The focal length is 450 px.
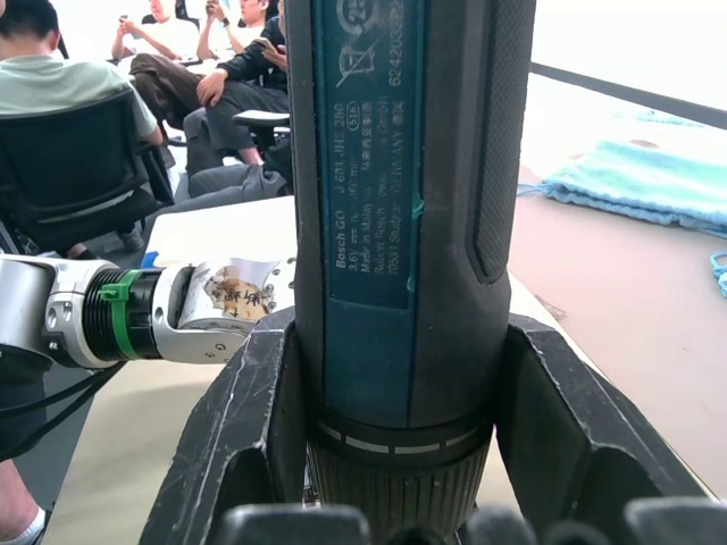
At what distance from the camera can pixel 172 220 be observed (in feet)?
1.949

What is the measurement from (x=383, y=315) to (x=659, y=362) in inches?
14.11

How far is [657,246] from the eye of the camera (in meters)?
0.481

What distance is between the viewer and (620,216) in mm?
545

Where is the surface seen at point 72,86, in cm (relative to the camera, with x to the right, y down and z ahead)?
(-74.4, -46.1, 112.6)

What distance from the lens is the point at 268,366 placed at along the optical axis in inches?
2.69

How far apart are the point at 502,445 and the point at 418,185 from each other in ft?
0.173

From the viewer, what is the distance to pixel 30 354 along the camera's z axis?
0.781ft

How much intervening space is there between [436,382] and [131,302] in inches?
8.75

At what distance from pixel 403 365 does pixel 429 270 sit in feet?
0.052

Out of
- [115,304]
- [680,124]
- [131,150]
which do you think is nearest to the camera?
[115,304]

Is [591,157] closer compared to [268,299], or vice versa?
[268,299]

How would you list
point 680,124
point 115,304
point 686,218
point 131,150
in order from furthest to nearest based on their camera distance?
point 131,150, point 680,124, point 686,218, point 115,304

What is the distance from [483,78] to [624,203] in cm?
57.1

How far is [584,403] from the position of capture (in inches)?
2.39

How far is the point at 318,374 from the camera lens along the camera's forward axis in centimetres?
7.5

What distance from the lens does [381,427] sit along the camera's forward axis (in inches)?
2.91

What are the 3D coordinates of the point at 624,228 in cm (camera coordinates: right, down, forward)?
(30.4, -4.5, 51.7)

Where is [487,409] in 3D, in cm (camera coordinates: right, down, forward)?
(2.2, 2.5, 7.9)

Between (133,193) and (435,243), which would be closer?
(435,243)

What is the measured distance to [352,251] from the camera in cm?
6.5

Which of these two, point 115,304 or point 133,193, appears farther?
point 133,193

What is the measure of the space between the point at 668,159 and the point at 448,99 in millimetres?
710
